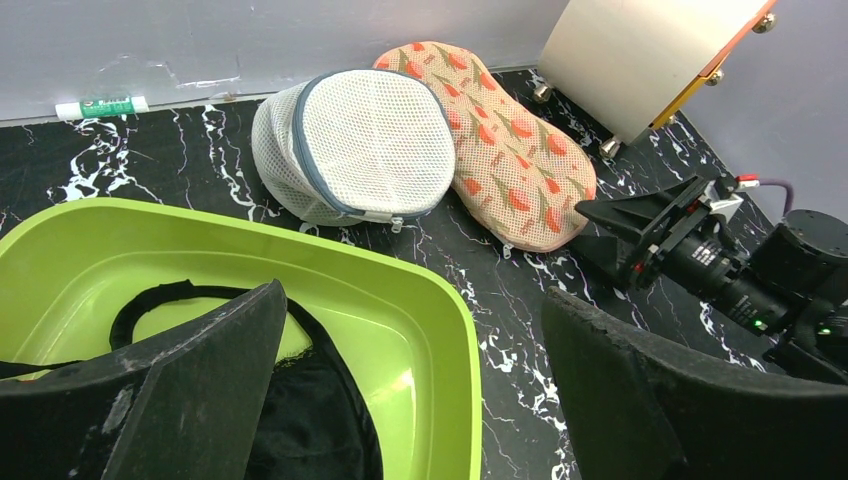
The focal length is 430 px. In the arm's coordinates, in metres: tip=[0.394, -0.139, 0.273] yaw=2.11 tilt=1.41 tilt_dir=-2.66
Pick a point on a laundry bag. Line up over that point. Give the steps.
Laundry bag: at (354, 152)
Where the gripper would land: (332, 408)
Error right in the image ≈ -0.008 m, ignoring height (the point only appears right of the landing spot because of the viewpoint)
Error up in the image ≈ 0.205 m
Image right, in the arm's axes = (cos(yaw), sin(yaw)) = (cos(2.11), sin(2.11)) = (-0.513, 0.858)
Image up, in the arm's axes = (-sin(yaw), cos(yaw)) = (-0.858, -0.513)
Move = error right × image right + error up × image up = -0.008 × (-0.513, 0.858) + 0.205 × (-0.858, -0.513) = (-0.172, -0.112) m
Target = tip + move = (0.394, -0.139) + (-0.172, -0.112) = (0.222, -0.251) m
Distance to move = √((-0.172)² + (-0.112)²) = 0.205 m
Lined up already (within 0.02 m)? 0.205 ≥ 0.02, so no
